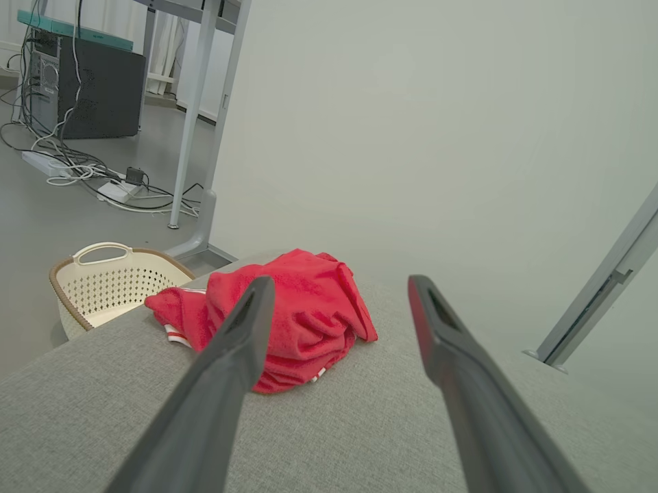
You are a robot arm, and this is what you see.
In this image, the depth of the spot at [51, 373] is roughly 243 mm.
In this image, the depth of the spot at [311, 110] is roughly 820 mm.
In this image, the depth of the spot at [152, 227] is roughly 1140 mm.
